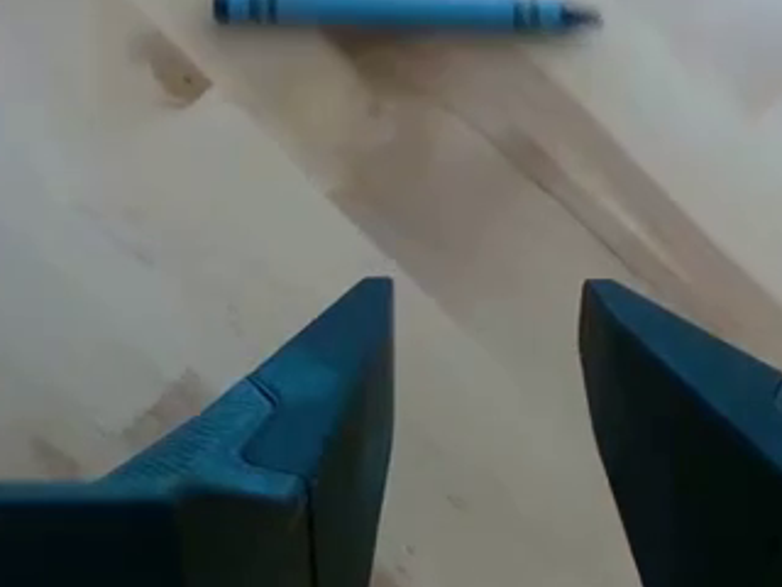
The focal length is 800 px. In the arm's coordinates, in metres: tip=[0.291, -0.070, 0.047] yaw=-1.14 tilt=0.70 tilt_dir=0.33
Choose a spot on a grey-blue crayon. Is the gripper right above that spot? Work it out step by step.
Grey-blue crayon: pixel (372, 6)
Where the gripper would land: (463, 375)
Offset right in the picture ~ -0.021 m
Offset up in the picture ~ 0.086 m
Picture right, in the arm's axes = (cos(yaw), sin(yaw)) = (cos(-1.14), sin(-1.14)) = (0.418, -0.909)
Picture up, in the arm's axes = (-sin(yaw), cos(yaw)) = (0.909, 0.418)
Move = offset right * picture right + offset up * picture up = -0.021 * (0.418, -0.909) + 0.086 * (0.909, 0.418) = (0.069, 0.055) m
Goal = tip + move = (0.291, -0.070) + (0.069, 0.055) = (0.360, -0.015) m
Length of the move = sqrt(0.069**2 + 0.055**2) = 0.088 m
Lined up (within 0.02 m)? 0.088 >= 0.02, so no
